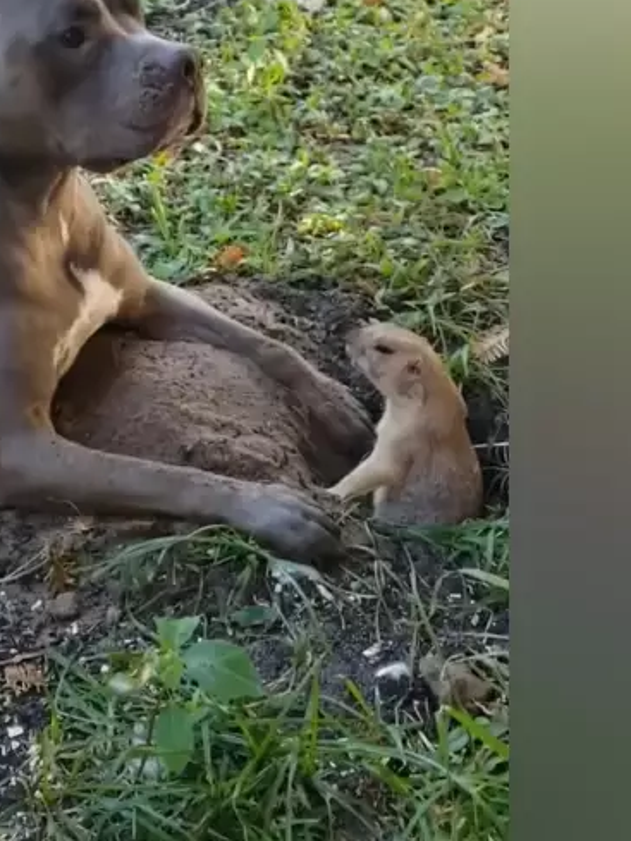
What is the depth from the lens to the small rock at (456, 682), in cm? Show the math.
Edges: (419, 669), (492, 692)
Physical size across the view ~ 8.4 cm
Apparent size = sqrt((492 - 419)**2 + (692 - 669)**2) = 77 px
Focal length ~ 1180 px
Distance from the camera = focal length * physical size / apparent size = 1180 * 8.4 / 77 = 128.7 cm
